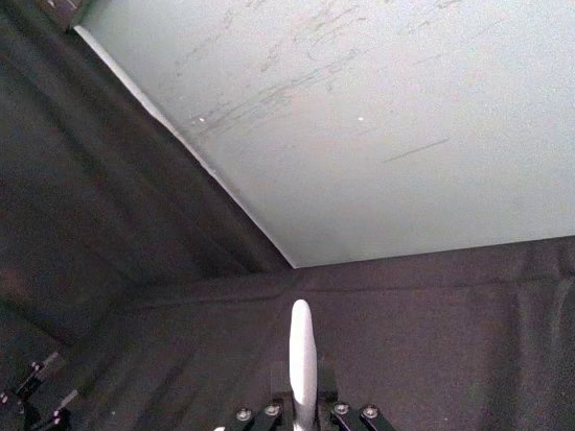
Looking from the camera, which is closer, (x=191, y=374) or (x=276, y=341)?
(x=276, y=341)

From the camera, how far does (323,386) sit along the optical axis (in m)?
0.14

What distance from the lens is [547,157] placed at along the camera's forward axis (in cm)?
60.6

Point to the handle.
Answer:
(302, 351)

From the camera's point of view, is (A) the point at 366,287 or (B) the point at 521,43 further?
(B) the point at 521,43

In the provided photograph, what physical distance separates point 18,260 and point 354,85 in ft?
2.41

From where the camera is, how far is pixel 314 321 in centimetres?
43.4

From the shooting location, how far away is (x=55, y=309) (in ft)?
2.81

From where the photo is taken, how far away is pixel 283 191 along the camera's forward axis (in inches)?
35.83

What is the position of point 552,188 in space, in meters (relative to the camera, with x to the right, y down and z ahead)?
(0.404, -0.041, 0.637)

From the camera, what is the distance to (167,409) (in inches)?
18.99

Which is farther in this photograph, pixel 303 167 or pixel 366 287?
pixel 303 167

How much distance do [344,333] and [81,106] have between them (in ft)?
2.42

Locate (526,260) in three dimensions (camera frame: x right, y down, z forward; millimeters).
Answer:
(189, 36, 329)

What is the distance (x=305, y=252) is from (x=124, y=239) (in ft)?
1.42

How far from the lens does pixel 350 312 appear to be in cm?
41.1

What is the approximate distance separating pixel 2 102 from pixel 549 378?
0.95 metres

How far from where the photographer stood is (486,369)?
28.9 centimetres
